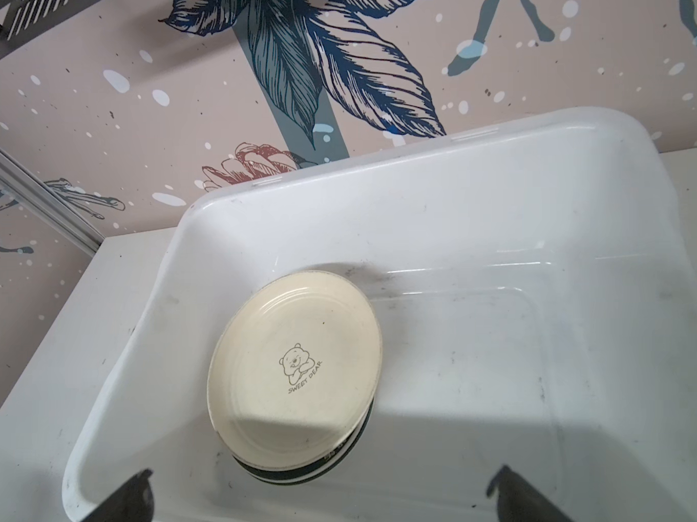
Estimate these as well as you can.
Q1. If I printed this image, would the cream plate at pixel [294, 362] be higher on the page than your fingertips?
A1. Yes.

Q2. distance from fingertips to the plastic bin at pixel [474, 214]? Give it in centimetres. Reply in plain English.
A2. The distance from the fingertips to the plastic bin at pixel [474, 214] is 31.2 centimetres.

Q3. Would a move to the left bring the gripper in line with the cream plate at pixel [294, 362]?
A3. Yes.

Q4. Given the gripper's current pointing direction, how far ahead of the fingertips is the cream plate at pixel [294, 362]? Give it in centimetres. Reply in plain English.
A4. Depth-wise, along the approach, the cream plate at pixel [294, 362] lies in front of the fingers by 23.6 centimetres.

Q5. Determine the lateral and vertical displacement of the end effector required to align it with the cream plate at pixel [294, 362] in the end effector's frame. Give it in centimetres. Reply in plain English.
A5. To line the gripper up with the cream plate at pixel [294, 362] in its own frame, it should move 3.0 centimetres to the left and 14.0 centimetres down.

